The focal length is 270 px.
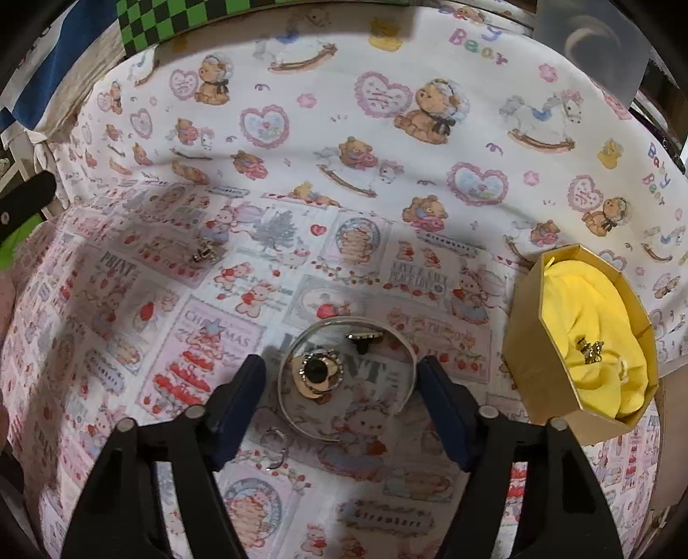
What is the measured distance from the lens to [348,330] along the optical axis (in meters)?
0.134

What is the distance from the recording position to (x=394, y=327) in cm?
13.5

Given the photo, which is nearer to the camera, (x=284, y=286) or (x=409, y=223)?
(x=284, y=286)

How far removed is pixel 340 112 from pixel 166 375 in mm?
170

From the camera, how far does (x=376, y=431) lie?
0.106 m

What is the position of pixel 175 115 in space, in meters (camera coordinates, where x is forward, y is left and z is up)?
(0.135, 0.125, 0.131)

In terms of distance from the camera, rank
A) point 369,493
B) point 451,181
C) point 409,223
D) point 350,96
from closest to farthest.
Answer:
1. point 369,493
2. point 350,96
3. point 451,181
4. point 409,223

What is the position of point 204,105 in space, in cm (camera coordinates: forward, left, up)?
(12.6, 9.3, 12.4)

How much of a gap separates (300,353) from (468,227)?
131mm

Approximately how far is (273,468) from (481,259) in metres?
0.174

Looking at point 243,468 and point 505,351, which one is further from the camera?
point 505,351

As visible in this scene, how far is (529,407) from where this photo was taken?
10.4 centimetres

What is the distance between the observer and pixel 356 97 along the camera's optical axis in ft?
0.358

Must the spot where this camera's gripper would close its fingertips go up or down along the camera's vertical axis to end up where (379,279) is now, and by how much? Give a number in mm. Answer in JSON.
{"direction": "up", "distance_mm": 43}

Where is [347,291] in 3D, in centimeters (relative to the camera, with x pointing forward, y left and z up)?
(14.6, -0.3, -0.1)

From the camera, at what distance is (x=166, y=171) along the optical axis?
0.642 ft

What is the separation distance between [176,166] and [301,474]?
255mm

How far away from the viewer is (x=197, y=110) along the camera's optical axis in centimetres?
13.1

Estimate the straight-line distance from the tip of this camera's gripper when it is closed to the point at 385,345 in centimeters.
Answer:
2.2

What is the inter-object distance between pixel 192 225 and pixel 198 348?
0.099m

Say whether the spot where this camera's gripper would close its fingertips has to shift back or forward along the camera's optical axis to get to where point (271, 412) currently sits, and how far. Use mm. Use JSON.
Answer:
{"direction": "back", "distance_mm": 19}

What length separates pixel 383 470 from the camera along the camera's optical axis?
96 millimetres

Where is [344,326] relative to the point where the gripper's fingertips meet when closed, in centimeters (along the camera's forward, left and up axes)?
(0.6, 0.0, 1.8)

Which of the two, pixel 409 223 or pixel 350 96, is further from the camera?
pixel 409 223

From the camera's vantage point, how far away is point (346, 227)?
17.0cm

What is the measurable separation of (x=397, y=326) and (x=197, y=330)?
0.109m

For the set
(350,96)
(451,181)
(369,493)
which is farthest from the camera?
(451,181)
